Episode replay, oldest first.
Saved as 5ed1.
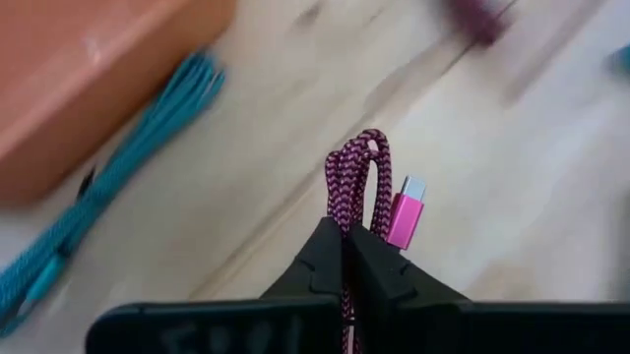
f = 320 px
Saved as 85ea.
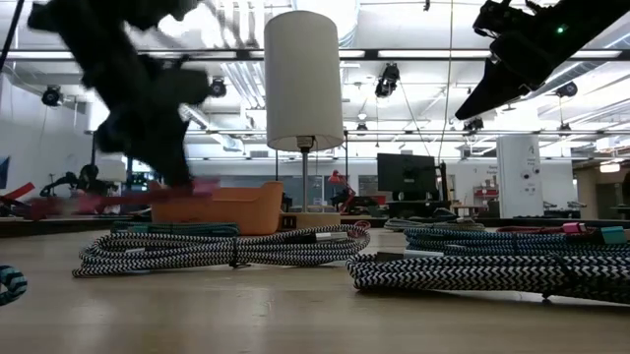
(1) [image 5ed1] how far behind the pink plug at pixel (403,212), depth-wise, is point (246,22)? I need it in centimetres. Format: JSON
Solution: {"value_cm": 7.8}
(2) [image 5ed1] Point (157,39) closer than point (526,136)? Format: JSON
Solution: {"value": true}
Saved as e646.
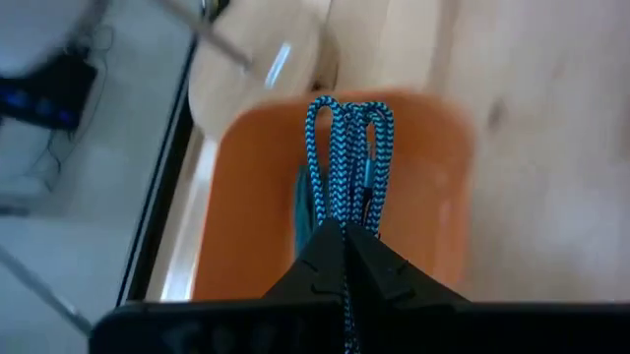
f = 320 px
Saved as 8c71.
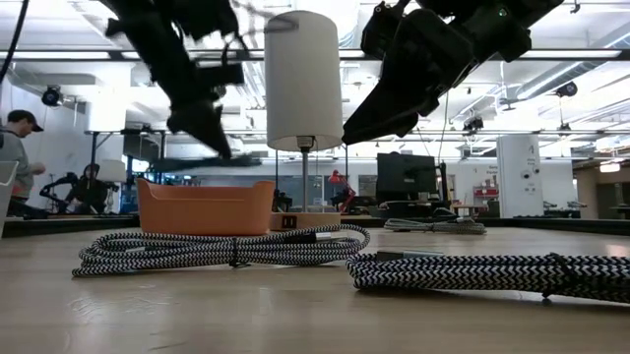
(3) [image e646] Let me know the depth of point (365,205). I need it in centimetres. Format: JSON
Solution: {"value_cm": 11.3}
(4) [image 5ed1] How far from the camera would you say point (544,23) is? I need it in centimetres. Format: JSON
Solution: {"value_cm": 21.0}
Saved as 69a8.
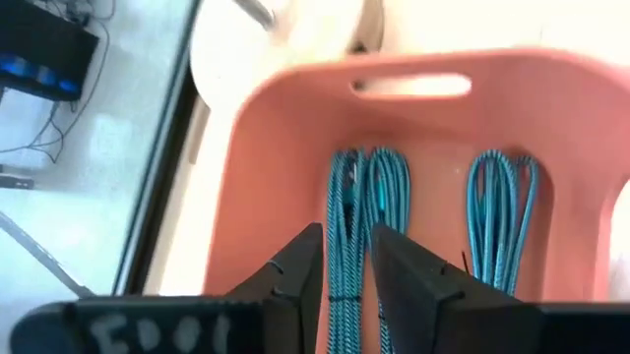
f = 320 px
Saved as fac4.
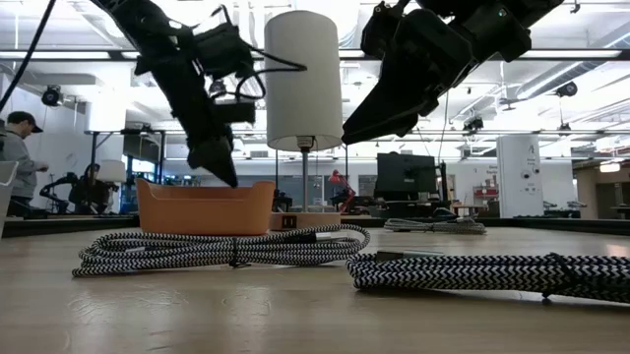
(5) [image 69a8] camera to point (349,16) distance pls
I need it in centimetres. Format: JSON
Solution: {"value_cm": 17.6}
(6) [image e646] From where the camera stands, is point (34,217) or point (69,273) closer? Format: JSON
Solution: {"value": "point (69,273)"}
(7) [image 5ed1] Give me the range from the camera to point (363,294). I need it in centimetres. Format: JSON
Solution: {"value_cm": 8.0}
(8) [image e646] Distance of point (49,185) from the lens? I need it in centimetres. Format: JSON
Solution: {"value_cm": 212.7}
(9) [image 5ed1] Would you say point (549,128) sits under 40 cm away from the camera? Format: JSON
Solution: {"value": true}
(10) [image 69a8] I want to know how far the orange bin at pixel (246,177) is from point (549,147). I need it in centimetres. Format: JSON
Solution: {"value_cm": 13.5}
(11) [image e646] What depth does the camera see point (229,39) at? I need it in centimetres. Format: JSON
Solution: {"value_cm": 28.0}
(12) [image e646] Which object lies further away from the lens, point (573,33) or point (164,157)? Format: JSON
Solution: {"value": "point (164,157)"}
